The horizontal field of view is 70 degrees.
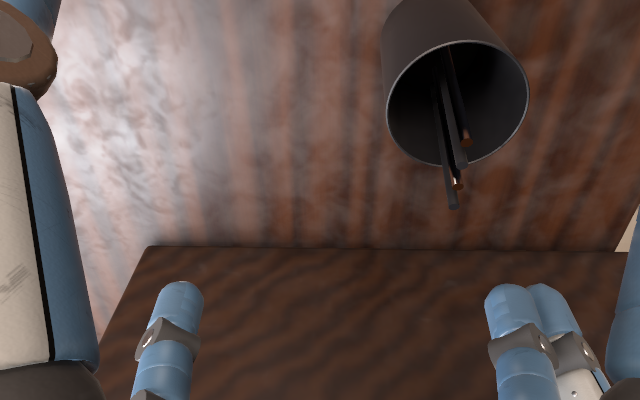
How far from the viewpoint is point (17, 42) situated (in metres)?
0.077

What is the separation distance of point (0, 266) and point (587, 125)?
54.4 centimetres

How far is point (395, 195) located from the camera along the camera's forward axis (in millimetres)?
556

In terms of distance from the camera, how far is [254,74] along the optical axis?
18.45 inches

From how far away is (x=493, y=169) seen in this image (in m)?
0.526

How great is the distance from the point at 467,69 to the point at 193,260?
15.65 inches

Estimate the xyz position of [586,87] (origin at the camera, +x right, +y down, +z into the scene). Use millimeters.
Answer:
(266, -112, 460)

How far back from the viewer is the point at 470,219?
0.574m

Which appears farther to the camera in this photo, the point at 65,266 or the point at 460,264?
the point at 460,264

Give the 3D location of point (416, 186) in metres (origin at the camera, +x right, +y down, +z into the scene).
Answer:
(0.114, -0.016, 0.546)

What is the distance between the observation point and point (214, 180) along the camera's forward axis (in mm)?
555

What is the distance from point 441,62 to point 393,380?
0.304m

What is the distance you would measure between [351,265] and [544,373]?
415mm

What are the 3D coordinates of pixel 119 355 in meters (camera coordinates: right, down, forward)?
(-0.213, 0.165, 0.489)

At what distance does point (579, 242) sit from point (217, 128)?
0.471m

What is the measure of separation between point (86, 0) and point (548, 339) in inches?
18.27

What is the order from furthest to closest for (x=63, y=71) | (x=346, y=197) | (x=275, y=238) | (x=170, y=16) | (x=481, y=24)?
(x=275, y=238) > (x=346, y=197) > (x=63, y=71) > (x=170, y=16) > (x=481, y=24)

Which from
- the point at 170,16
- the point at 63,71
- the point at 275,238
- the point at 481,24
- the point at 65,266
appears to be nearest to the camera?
the point at 65,266

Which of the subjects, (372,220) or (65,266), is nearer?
(65,266)

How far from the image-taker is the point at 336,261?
58.8cm

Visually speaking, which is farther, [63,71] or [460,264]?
[460,264]

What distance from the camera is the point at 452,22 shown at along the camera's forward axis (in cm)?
32.9

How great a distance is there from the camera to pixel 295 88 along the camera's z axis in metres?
0.476
